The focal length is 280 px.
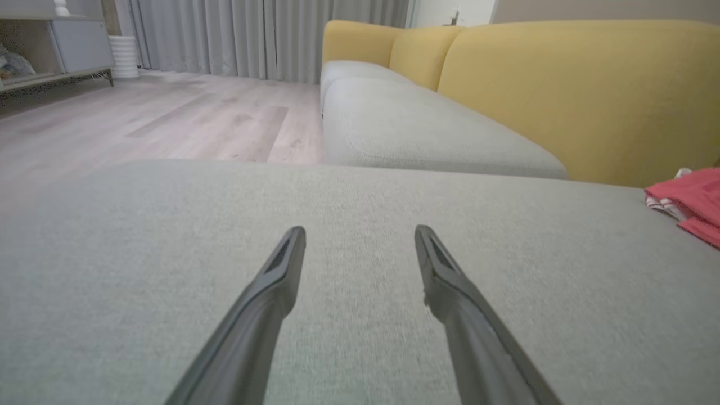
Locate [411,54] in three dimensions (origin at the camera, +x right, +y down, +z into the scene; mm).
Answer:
(362, -1123, 1897)

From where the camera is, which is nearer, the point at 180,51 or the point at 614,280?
the point at 614,280

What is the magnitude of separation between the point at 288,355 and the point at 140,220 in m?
0.18

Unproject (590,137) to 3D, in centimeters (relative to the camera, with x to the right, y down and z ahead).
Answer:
(54.9, -18.4, 63.2)

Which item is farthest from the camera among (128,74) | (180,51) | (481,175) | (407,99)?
(180,51)

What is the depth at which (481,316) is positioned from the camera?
65 millimetres

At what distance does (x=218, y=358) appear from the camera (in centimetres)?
5.6

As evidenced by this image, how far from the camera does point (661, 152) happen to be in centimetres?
55.3

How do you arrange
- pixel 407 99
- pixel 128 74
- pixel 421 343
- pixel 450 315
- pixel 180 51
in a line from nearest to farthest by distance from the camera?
1. pixel 450 315
2. pixel 421 343
3. pixel 407 99
4. pixel 128 74
5. pixel 180 51

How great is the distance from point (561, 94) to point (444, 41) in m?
0.95

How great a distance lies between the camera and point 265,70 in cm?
316.9

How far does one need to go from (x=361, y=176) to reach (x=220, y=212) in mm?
169

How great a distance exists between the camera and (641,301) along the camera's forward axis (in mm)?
199

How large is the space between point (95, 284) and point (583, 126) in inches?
35.45

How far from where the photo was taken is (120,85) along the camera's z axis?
2.20 m

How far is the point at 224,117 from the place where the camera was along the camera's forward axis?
69.10 inches

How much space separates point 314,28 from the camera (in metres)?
3.01

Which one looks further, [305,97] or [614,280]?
[305,97]

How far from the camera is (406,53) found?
200.2 centimetres

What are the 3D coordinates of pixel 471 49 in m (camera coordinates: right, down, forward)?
(0.487, -0.719, 1.173)

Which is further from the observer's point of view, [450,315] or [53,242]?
[53,242]

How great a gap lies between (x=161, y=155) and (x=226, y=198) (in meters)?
1.21

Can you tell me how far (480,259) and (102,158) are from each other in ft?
4.88
